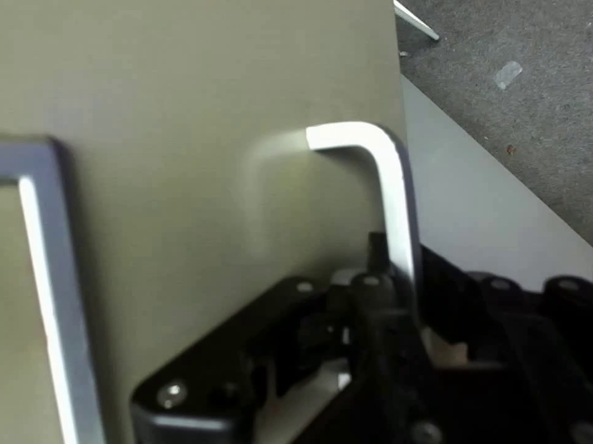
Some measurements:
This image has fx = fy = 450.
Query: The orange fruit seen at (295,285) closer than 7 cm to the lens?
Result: No orange fruit in this image.
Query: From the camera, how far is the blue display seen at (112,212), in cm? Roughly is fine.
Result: Not found.
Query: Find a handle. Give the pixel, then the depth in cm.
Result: (396,197), 15 cm
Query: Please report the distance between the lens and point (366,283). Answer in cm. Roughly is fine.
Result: 13
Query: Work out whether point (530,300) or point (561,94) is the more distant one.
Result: point (561,94)
